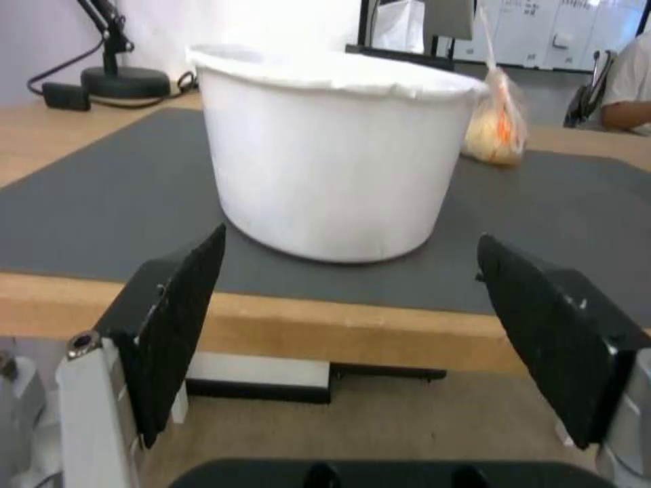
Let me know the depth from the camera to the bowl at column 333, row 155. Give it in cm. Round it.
18 centimeters.

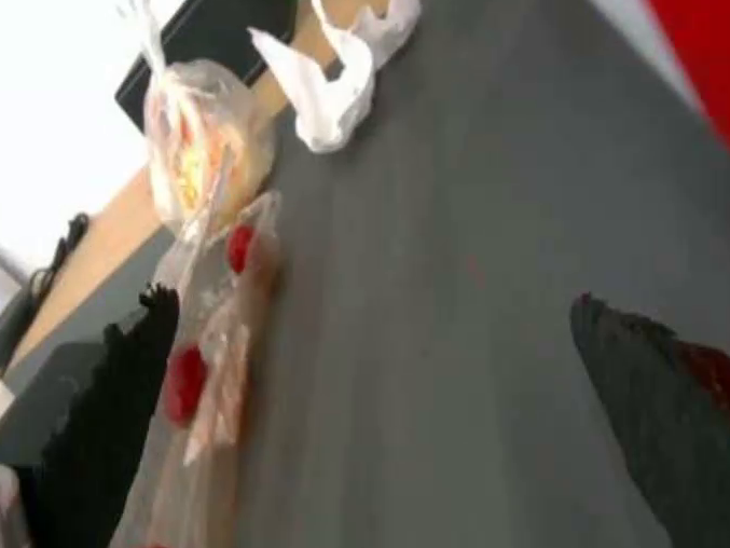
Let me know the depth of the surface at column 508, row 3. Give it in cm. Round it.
32 centimeters.

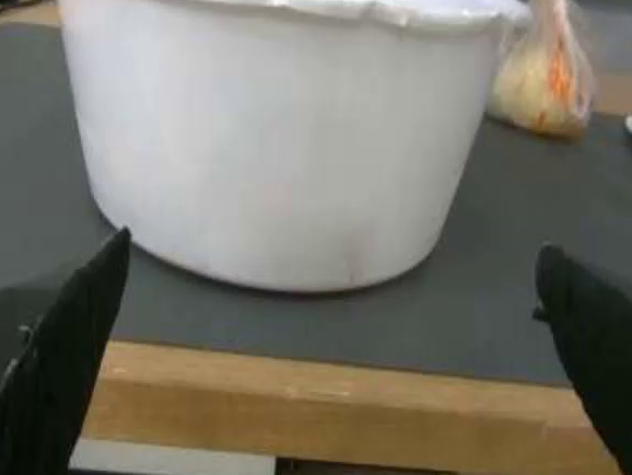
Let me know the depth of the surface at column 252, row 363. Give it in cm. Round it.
19 centimeters.

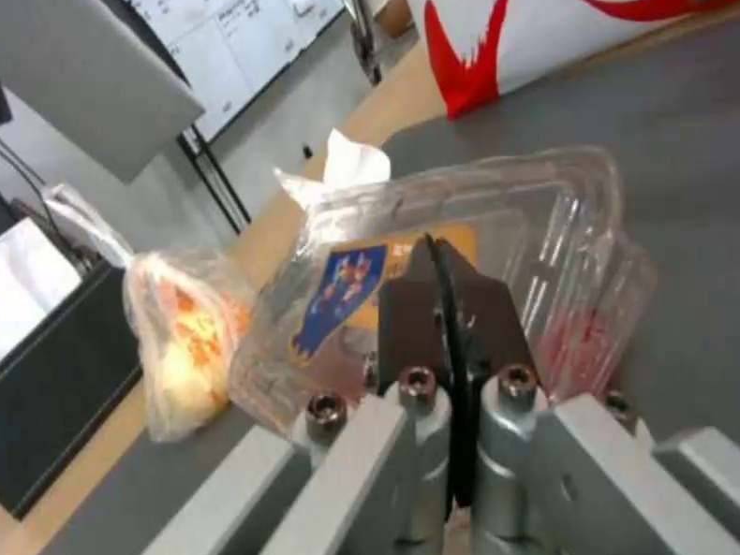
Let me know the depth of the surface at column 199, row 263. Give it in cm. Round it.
33 centimeters.

